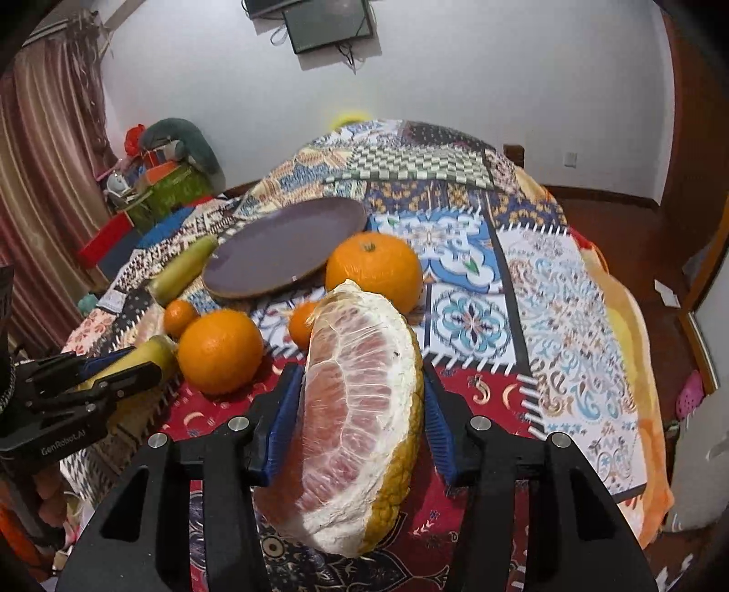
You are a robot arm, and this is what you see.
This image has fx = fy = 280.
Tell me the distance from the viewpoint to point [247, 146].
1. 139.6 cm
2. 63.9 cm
1

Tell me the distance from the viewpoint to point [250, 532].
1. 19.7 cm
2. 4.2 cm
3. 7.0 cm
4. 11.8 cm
2

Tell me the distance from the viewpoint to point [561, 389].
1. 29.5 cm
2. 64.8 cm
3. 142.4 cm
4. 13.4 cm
4

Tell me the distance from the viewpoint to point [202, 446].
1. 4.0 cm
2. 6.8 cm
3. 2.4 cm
2

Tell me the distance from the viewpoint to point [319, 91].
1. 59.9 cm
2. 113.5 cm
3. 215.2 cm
2

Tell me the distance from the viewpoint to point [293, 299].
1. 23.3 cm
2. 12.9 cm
1

